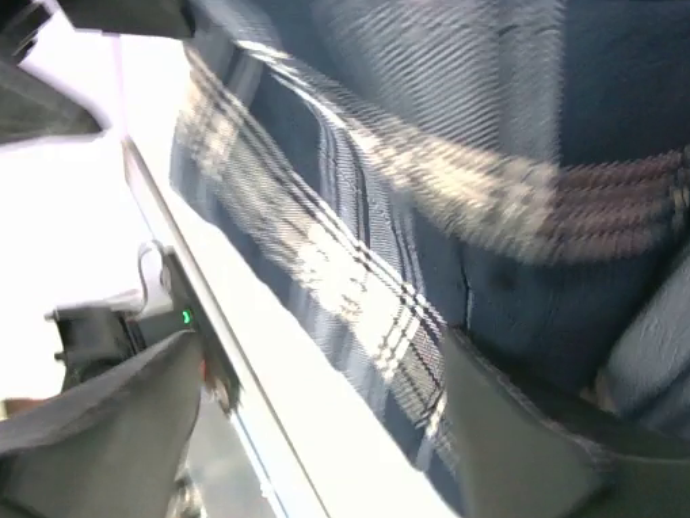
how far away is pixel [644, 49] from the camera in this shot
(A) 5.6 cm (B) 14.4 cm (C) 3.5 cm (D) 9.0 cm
D
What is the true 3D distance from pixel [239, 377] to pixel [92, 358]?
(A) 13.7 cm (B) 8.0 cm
A
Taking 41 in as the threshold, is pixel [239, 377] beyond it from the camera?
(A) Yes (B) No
B
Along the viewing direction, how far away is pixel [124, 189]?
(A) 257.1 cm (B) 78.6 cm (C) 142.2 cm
B
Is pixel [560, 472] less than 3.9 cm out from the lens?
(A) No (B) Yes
A
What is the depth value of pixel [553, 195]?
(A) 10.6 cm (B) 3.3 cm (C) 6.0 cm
A
